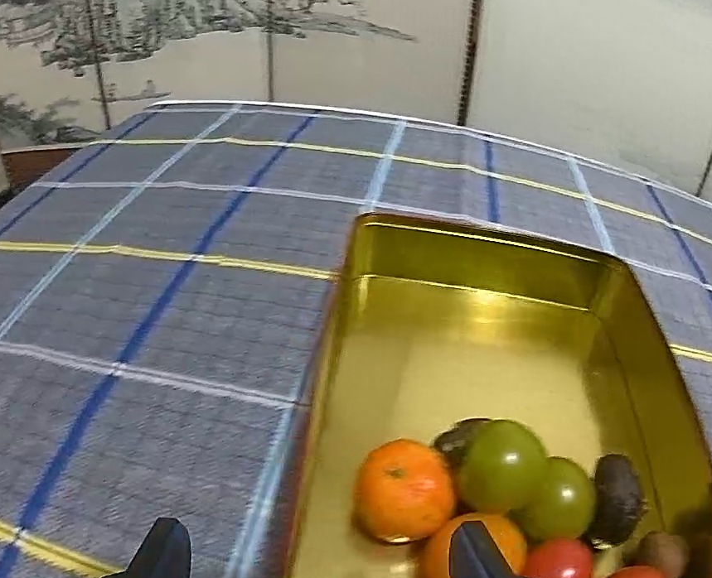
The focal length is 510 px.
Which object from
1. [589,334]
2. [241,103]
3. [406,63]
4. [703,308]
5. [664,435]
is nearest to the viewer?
[664,435]

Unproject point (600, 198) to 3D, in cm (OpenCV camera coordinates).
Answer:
(25.5, -10.5, 48.8)

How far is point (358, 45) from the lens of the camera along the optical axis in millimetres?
959

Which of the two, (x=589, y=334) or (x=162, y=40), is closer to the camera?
(x=589, y=334)

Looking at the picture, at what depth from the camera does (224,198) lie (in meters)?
0.413

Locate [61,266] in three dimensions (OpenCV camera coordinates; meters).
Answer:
(-0.214, -0.026, 0.332)

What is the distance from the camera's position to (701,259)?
42.2 centimetres

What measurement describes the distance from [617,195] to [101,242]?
0.503 m

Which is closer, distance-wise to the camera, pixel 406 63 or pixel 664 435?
pixel 664 435

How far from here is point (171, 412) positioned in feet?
0.769

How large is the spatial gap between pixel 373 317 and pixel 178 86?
1137 millimetres

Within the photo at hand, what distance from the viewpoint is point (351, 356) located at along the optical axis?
27.1 cm

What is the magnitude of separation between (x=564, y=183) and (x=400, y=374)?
34.8 cm

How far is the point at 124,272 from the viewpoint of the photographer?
0.326 metres

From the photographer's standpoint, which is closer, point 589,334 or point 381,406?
point 381,406

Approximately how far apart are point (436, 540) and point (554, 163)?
491mm

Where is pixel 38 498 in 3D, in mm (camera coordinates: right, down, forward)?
(-147, 91, 187)

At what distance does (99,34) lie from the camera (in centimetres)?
110.9

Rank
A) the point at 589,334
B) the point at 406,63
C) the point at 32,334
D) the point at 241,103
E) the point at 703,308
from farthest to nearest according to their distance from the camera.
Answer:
1. the point at 406,63
2. the point at 241,103
3. the point at 703,308
4. the point at 589,334
5. the point at 32,334

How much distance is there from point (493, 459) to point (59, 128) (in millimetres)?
1576

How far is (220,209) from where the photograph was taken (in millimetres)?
397

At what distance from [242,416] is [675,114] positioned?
0.939 m

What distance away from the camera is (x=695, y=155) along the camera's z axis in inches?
31.69
